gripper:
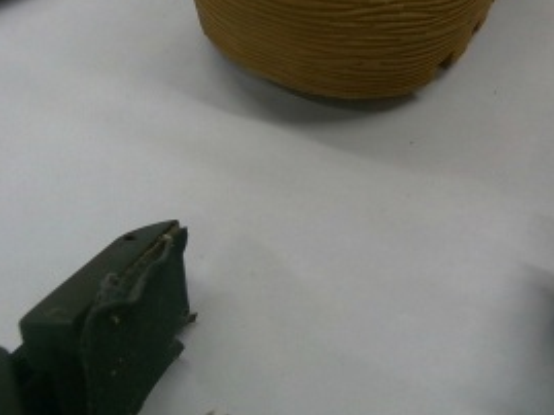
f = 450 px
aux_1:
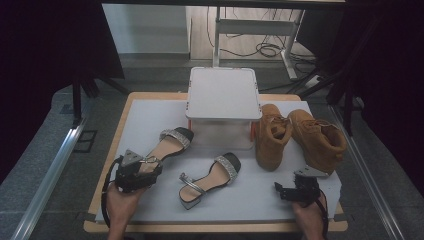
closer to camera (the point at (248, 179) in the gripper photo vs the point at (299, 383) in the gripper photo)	The point at (299, 383) in the gripper photo
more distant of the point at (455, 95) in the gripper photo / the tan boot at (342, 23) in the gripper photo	The point at (455, 95) in the gripper photo
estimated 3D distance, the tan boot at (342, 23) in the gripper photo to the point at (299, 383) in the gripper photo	8.0 cm
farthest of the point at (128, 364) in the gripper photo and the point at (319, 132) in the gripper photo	The point at (319, 132) in the gripper photo
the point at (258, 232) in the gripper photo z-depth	11.2 cm
